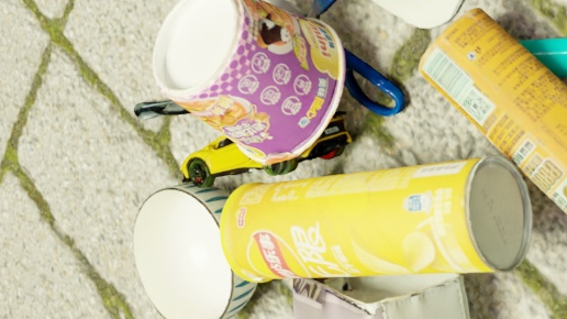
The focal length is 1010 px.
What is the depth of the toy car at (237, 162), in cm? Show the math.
Edge pixels: (179, 170), (352, 136)
Physical size parallel to the image plane ≈ 13.5 cm
Size in pixels = √((352 − 179)² + (170 − 136)²) = 176 px
Distance = focal length × physical size / size in pixels = 1010 × 13.5 / 176 = 77.5 cm
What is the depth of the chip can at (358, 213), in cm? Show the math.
Edge pixels: (220, 232), (531, 211)
Physical size parallel to the image plane ≈ 20.5 cm
Size in pixels = √((531 − 220)² + (232 − 211)²) = 312 px
Distance = focal length × physical size / size in pixels = 1010 × 20.5 / 312 = 66.4 cm
